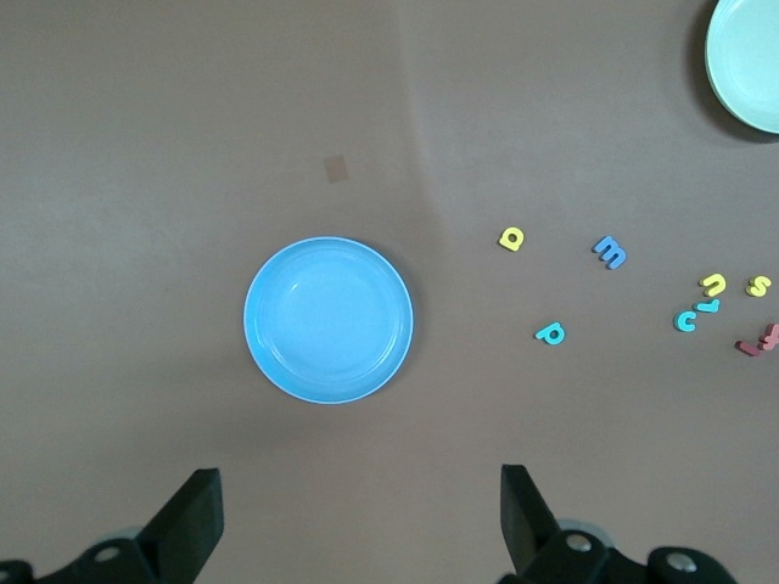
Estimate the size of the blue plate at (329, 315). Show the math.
Actual size ≈ 19.6 cm
Opposite edges: (244, 320), (412, 320)
Size in the image = 412 - 244 = 168 px
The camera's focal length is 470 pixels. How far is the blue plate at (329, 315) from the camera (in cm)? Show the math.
Distance = focal length × actual size / size in the image = 470 × 19.6 / 168 = 54.8 cm
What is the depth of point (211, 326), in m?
0.574
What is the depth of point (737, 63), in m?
0.531
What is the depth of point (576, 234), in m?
0.561
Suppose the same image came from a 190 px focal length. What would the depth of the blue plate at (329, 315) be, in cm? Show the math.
Distance = focal length × actual size / size in the image = 190 × 19.6 / 168 = 22.2 cm
